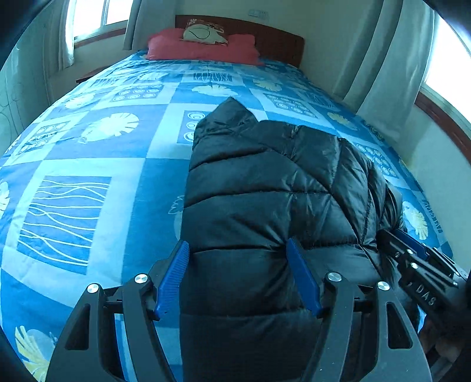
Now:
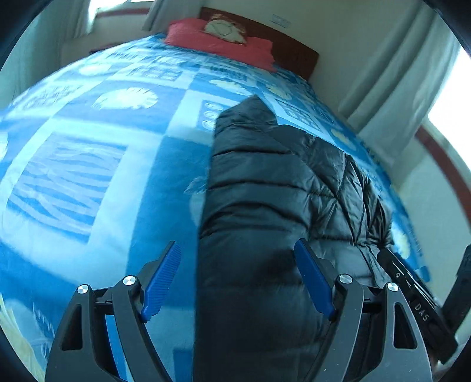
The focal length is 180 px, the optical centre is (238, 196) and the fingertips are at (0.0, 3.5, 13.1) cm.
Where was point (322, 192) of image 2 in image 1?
[310, 188]
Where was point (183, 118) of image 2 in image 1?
[164, 136]
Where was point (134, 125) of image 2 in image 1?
[118, 153]
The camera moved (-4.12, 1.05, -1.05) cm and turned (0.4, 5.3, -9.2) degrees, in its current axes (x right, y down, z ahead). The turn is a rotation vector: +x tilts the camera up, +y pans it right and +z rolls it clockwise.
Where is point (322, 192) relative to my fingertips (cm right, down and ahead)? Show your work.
In image 1: (310, 188)
Lens distortion: too large to triangulate
Depth ≈ 15.8 cm
Right of the camera ≈ 8.0 cm
Down from the camera ≈ -0.4 cm
Offset = (right, down, depth) - fingertips = (8.0, -0.4, 15.8) - (0.0, 3.5, 13.1) = (8.0, -3.9, 2.7) cm
Between the fingers? no
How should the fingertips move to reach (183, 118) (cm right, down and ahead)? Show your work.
In image 1: (164, 136)
Lens distortion: large, but it has little effect on this depth
Corrected for the turn = (164, 136) rotated by (-0.4, -5.3, 9.2) degrees = (155, 122)
Disparity in x = 155 - 183 = -28 px
Pixels from centre = 155 - 238 = -83 px
Depth = (focal length * move right - pixels from centre * move ahead) / disparity = (180 * (-4.12) - (-83) * (-1.05)) / (-28) = (-741.6 - 87.15) / (-28) = -828.75 / (-28) = 29.6 cm
Right of the camera ≈ -10.1 cm
Down from the camera ≈ -14.3 cm
Offset = (right, down, depth) - fingertips = (-10.1, -14.3, 29.6) - (0.0, 3.5, 13.1) = (-10.1, -17.8, 16.5) cm
Between the fingers? no
